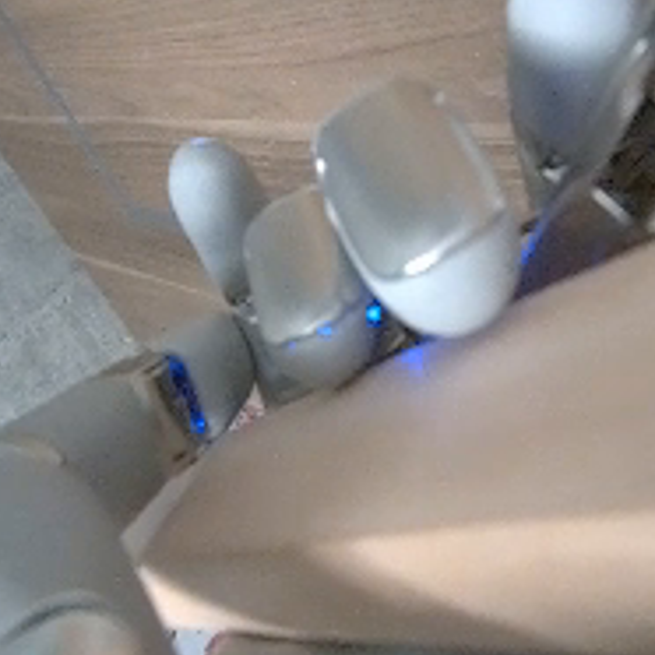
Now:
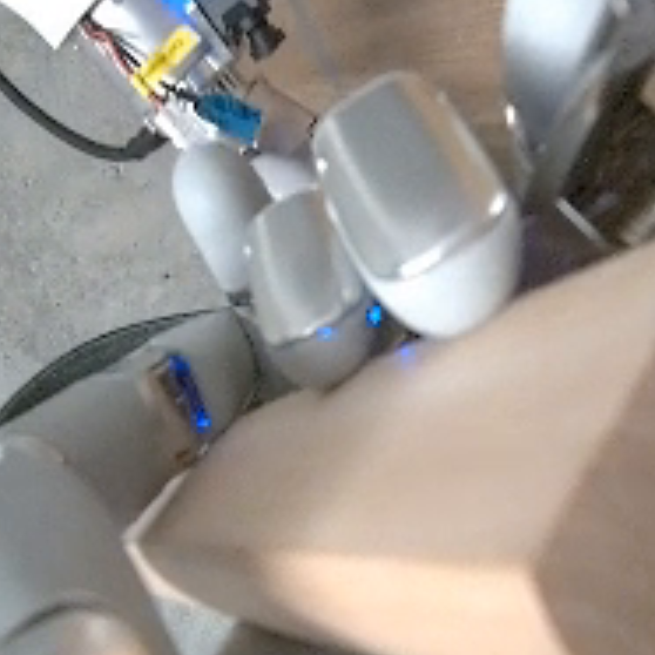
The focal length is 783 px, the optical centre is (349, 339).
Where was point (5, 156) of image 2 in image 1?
out of view
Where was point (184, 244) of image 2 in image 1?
out of view
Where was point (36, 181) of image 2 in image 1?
out of view
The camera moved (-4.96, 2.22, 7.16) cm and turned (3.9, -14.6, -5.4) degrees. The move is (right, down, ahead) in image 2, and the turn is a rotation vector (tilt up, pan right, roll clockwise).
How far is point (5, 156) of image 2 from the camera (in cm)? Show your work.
Match in image 1: out of view, so can't triangulate
Depth by eye ≈ 72.2 cm
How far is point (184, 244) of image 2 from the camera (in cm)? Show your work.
Match in image 1: out of view, so can't triangulate
Depth by eye ≈ 81.8 cm
